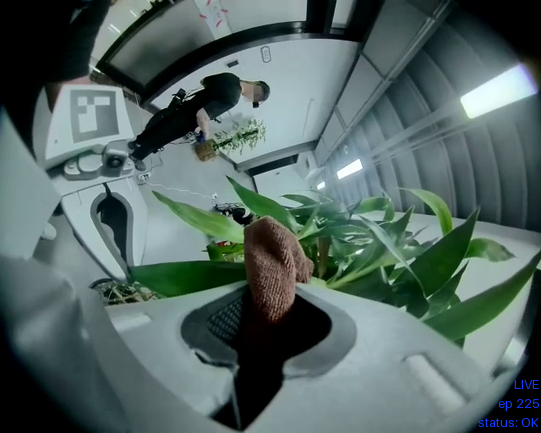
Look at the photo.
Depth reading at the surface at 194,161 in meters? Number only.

2.25

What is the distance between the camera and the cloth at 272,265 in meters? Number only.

0.08

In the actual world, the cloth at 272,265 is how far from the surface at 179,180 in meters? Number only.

2.36

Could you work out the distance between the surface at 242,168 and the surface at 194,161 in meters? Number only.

2.17

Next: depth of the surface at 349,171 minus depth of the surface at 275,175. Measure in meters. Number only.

-2.58

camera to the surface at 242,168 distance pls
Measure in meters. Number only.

4.27

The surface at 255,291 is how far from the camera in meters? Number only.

0.08

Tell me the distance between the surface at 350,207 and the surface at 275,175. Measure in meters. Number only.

4.96

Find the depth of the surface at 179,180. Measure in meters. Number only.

1.77

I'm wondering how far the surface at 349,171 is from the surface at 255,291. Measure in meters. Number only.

3.07

